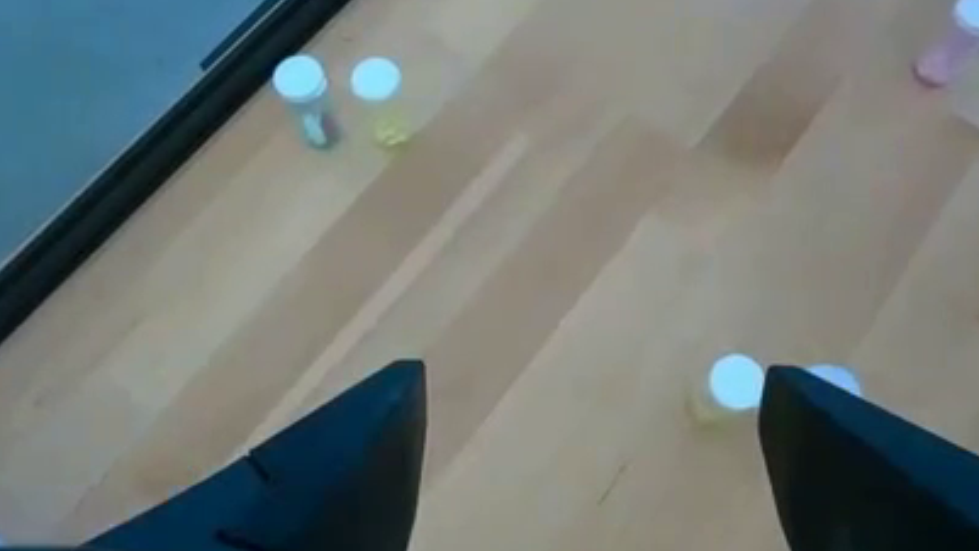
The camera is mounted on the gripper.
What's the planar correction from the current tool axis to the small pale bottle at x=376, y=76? left by 0.093 m, then up by 0.007 m
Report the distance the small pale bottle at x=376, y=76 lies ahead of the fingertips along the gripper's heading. ~0.343 m
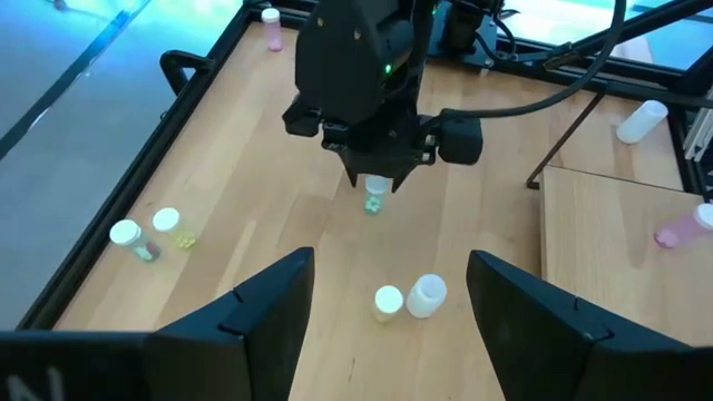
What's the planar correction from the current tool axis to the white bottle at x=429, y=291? right by 0.058 m, then down by 0.148 m
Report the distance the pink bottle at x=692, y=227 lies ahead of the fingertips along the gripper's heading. ~0.248 m
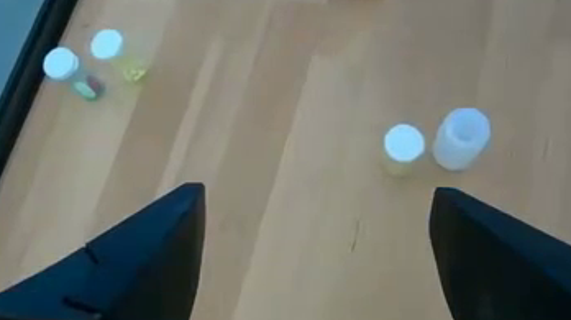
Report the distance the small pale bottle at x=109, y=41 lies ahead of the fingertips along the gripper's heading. ~0.331 m
